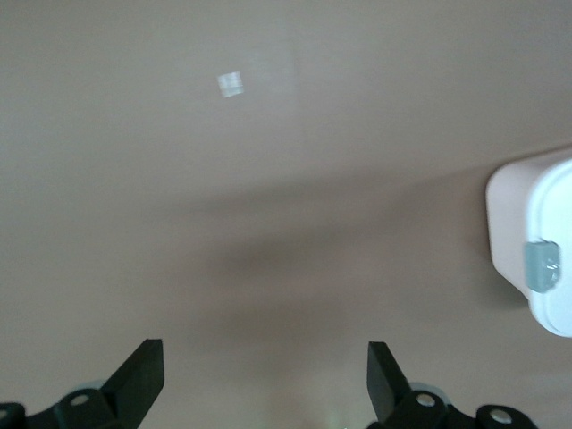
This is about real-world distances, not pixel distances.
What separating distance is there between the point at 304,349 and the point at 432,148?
1.305 feet

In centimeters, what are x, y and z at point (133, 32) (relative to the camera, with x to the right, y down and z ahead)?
(-21.0, -25.2, 46.5)

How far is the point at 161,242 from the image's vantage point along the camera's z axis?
1.802ft

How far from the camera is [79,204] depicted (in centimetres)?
52.7

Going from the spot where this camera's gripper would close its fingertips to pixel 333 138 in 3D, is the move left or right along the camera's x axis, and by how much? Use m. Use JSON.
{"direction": "right", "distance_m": 0.077}

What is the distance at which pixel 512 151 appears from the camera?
20.84 inches

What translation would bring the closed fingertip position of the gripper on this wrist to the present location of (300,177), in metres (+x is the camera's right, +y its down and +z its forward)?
(0.028, -0.125, 0.364)

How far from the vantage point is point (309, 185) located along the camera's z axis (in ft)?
1.747

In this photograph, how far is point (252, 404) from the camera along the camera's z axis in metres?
0.644

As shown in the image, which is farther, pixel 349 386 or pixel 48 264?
pixel 349 386

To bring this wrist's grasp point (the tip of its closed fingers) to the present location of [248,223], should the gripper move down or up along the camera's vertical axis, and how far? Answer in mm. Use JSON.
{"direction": "up", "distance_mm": 54}

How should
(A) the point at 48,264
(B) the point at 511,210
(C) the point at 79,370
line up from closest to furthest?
(B) the point at 511,210 < (A) the point at 48,264 < (C) the point at 79,370

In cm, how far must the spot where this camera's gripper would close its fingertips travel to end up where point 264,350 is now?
48.1

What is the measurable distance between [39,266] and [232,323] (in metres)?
0.325

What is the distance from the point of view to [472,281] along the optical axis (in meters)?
0.588

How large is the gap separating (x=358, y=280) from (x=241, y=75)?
14.48 inches

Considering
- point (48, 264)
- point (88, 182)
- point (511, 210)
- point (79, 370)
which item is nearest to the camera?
point (511, 210)

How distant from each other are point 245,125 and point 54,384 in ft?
1.880

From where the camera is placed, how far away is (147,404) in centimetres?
13.5

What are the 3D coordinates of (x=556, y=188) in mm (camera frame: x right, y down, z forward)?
(308, -35, 395)

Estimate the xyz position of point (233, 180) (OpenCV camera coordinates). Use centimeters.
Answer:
(-8.4, -5.7, 52.6)

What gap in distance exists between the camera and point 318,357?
0.620 metres

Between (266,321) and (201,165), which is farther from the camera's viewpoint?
(266,321)

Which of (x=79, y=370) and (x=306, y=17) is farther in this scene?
(x=79, y=370)

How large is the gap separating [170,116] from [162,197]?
121mm

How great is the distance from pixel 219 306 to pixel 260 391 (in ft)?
0.628

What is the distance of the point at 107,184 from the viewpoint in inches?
20.50
